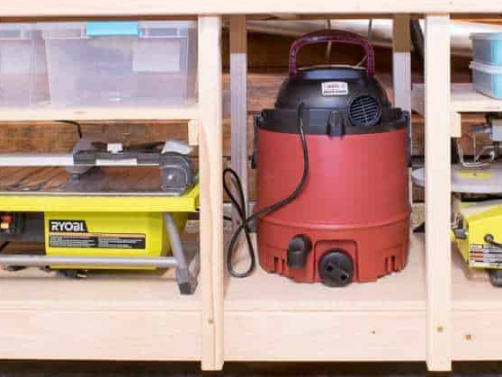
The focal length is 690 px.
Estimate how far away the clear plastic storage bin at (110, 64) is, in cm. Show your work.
Opposite edges: (46, 64), (196, 62)
Real size ≈ 25.5 cm
Size in the image = √((196 - 46)² + (64 - 62)²) = 150 px
Depth = focal length · real size / size in the image = 690 · 25.5 / 150 = 117.3 cm
